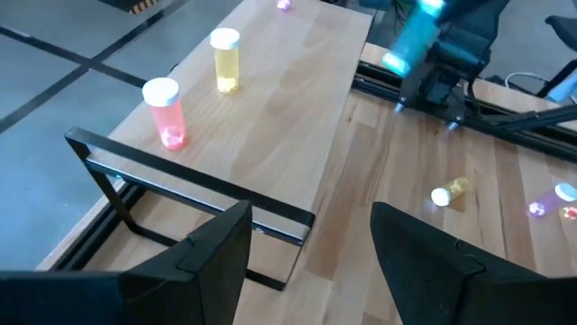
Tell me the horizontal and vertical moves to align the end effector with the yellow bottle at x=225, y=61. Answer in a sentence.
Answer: The end effector points straight at the yellow bottle at x=225, y=61 after shifting 7.6 cm left and 5.3 cm up.
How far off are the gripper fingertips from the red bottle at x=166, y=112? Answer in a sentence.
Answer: Right now, the red bottle at x=166, y=112 is 17.5 cm from the gripper tips.
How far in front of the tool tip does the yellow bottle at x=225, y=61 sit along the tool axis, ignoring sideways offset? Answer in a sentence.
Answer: The fingertips would draw level with the yellow bottle at x=225, y=61 after a forward move of 21.4 cm.
